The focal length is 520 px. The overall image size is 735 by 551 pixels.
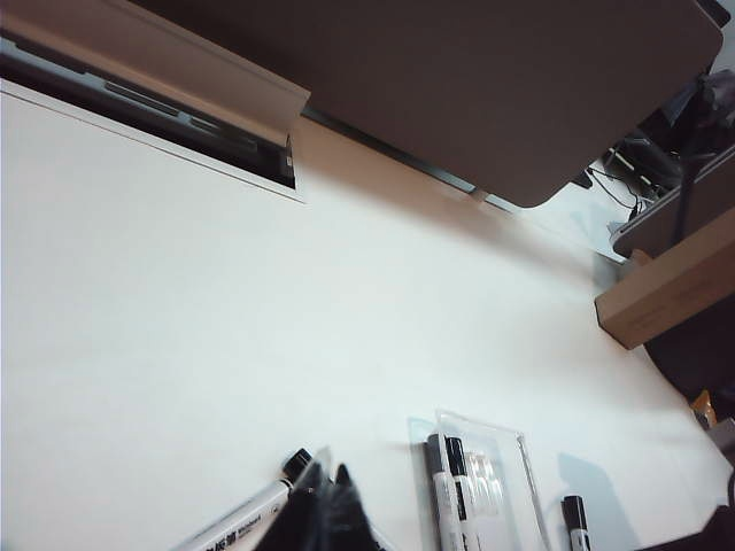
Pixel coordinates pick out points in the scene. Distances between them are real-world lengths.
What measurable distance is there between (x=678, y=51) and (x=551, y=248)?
0.323 meters

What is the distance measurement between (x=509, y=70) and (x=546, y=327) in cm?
31.5

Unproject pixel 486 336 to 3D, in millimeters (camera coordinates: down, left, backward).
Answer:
(66, -120, -574)

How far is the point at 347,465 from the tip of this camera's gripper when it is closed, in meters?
0.292

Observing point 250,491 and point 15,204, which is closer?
point 250,491

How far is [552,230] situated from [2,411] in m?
0.799

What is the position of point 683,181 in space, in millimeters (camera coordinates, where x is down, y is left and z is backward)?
(-148, -477, -816)

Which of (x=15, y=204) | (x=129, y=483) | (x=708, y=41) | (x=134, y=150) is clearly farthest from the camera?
(x=708, y=41)

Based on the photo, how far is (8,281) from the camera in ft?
1.016

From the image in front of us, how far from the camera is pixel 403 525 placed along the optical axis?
369 millimetres

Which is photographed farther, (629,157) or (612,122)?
(629,157)

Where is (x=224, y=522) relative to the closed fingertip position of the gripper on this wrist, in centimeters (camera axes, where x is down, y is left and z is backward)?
(9.8, 7.5, -19.5)

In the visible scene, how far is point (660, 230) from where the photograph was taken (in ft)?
2.863

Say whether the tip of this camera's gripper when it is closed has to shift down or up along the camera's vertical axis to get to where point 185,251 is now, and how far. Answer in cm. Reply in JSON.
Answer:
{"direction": "up", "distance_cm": 5.7}

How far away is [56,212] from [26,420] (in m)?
0.149

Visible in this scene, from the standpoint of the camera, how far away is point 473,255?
2.197 ft

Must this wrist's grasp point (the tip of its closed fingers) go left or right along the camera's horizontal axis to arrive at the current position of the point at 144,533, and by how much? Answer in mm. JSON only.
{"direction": "left", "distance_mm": 112}

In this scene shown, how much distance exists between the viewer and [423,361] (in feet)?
1.600

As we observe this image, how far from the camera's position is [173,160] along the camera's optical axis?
0.452m

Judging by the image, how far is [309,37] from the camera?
530mm

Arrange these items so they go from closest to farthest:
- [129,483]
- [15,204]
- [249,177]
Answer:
[129,483]
[15,204]
[249,177]

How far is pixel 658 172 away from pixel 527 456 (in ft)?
3.990

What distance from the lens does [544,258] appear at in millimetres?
793

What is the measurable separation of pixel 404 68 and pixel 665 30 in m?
0.291

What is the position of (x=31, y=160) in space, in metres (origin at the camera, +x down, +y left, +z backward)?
(-0.082, 0.243, -0.369)

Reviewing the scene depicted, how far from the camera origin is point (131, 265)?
365 mm

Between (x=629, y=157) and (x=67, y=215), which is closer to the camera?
(x=67, y=215)
